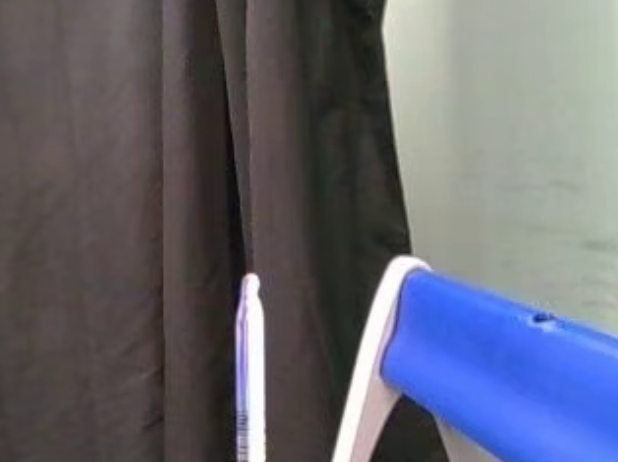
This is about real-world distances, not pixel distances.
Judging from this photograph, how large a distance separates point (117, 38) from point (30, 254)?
0.347 metres

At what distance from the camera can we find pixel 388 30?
1359 mm

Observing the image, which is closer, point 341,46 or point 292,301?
point 292,301

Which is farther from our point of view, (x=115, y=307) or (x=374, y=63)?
(x=115, y=307)

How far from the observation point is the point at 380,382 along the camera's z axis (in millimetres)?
482

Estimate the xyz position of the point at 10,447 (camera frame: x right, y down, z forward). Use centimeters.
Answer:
(-48.2, 35.0, 118.2)

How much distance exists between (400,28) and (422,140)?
0.188 m

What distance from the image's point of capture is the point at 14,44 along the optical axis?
1.118 meters

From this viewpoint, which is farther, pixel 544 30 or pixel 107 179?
pixel 107 179

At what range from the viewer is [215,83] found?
1.000 m

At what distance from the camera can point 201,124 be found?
0.994m

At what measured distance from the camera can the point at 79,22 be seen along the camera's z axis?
1111mm

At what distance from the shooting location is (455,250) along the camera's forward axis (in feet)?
4.001

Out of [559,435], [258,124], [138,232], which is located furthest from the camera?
[138,232]

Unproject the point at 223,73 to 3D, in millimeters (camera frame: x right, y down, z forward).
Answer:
(-110, -197, 998)

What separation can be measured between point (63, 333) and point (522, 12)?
0.772 metres

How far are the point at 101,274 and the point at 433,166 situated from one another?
542mm

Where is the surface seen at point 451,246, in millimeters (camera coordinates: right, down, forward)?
(215, 27, 1231)

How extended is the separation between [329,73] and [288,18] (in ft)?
0.294

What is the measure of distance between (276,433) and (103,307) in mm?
359

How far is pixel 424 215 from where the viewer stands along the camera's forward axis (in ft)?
4.288

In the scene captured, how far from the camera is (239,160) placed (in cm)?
96.5

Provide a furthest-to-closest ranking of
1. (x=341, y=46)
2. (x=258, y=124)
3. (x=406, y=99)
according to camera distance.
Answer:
(x=406, y=99)
(x=341, y=46)
(x=258, y=124)
